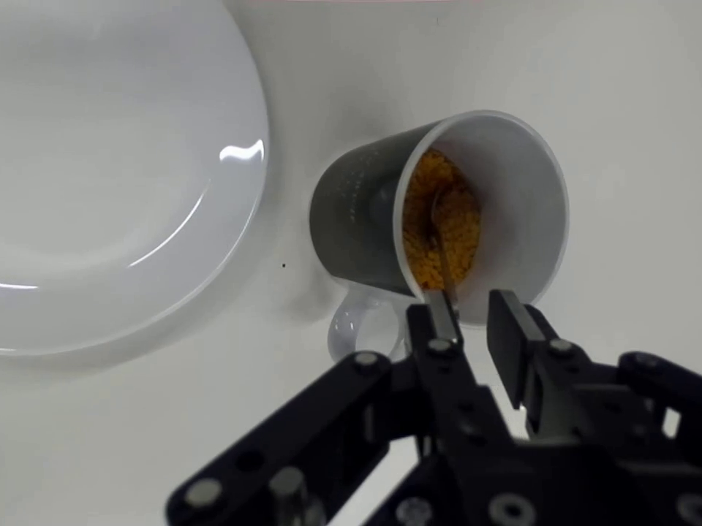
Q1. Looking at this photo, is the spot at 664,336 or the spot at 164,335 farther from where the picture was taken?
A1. the spot at 664,336

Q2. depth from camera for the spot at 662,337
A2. approximately 40.2 centimetres

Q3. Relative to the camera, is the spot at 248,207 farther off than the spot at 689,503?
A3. yep

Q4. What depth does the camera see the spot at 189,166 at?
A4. approximately 24.3 centimetres

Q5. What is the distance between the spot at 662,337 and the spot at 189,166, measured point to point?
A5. approximately 38.5 centimetres

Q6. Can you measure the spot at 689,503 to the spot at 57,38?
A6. approximately 26.2 centimetres

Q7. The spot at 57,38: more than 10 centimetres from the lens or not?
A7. yep

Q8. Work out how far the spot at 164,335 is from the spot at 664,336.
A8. approximately 38.3 centimetres

